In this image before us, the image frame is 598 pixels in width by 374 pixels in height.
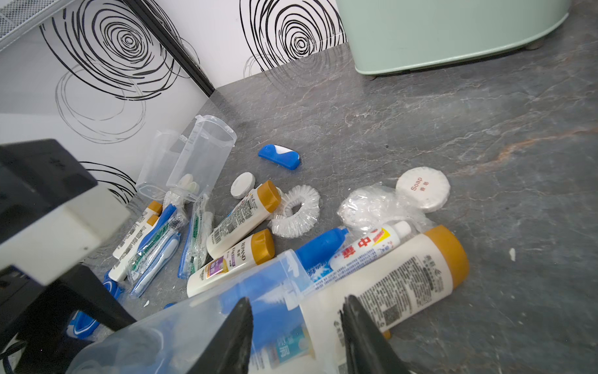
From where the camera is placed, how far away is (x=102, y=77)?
595mm

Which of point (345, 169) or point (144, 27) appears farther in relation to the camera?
point (144, 27)

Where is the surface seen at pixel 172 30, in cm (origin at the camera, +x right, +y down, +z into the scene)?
(-41.0, -47.3, 69.2)

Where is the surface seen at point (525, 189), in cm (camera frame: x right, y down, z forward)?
(18.0, 0.2, 17.6)

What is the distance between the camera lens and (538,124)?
19.6 centimetres

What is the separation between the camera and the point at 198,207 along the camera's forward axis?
0.35m

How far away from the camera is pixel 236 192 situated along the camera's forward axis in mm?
353

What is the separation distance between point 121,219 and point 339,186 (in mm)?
214

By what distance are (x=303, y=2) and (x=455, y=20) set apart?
1.202ft

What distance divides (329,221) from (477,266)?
0.13m

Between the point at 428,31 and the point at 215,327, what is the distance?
0.34m

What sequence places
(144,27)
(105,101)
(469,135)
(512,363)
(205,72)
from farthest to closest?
(205,72), (144,27), (105,101), (469,135), (512,363)

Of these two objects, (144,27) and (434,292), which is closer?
(434,292)

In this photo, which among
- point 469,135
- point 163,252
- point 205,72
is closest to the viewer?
point 469,135

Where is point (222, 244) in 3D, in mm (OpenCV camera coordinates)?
(-101, 70, 286)

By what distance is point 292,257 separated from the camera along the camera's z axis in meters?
0.17

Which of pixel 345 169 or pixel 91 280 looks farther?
pixel 345 169

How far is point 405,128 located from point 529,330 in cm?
19.9

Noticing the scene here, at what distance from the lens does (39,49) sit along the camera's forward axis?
50.6 centimetres

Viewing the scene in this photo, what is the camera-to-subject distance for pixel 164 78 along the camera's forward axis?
2.346 ft

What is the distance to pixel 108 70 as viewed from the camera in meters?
0.60

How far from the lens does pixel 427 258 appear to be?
0.16m

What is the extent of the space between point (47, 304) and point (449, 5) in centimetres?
40.4
